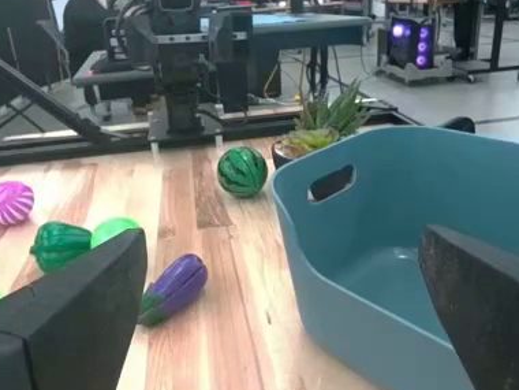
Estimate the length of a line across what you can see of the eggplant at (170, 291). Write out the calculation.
True span ≈ 3.3 cm
Endpoints: (157, 277), (185, 307)
Apparent span = sqrt((185 - 157)^2 + (307 - 277)^2) = 41 px
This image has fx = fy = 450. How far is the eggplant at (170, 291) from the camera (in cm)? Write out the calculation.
Depth = focal length * true span / apparent span = 450 * 3.3 / 41 = 36.2 cm
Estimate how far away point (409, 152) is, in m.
0.386
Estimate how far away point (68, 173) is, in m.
0.680
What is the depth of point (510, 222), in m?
0.346
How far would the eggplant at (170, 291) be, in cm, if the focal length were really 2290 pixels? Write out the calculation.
Depth = focal length * true span / apparent span = 2290 * 3.3 / 41 = 184.3 cm
